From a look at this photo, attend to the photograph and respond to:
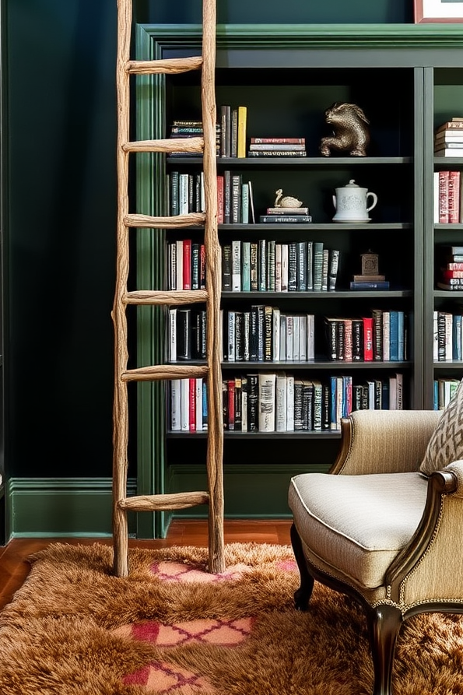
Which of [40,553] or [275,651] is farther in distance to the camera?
[40,553]

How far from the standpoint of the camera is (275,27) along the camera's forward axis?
9.98 feet

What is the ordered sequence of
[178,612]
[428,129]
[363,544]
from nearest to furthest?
[363,544] < [178,612] < [428,129]

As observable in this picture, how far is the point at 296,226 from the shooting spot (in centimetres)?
321

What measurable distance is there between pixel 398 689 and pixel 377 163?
6.21 feet

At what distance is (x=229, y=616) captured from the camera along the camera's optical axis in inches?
103

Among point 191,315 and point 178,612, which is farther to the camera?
point 191,315

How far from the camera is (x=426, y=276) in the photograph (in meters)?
3.22

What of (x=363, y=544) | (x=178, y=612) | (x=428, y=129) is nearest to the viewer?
(x=363, y=544)

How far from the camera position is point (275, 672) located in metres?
2.23

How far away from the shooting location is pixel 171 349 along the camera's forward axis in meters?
3.33

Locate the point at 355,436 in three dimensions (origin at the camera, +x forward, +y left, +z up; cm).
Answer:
(260, -38, -27)

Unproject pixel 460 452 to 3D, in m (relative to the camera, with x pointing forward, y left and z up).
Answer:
(2.28, -0.62, -0.28)

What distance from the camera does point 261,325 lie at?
131 inches

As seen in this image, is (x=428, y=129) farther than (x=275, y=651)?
Yes

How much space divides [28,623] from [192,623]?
1.57 feet

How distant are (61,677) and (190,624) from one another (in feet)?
1.54

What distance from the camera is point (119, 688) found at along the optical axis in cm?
217

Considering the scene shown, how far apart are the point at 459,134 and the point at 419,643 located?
188 centimetres

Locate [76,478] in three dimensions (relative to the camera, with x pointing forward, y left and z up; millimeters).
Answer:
(3459, 626, -522)

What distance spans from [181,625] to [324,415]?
1.11 meters

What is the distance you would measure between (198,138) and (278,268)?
636 mm

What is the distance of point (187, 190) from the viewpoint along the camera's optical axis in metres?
3.24
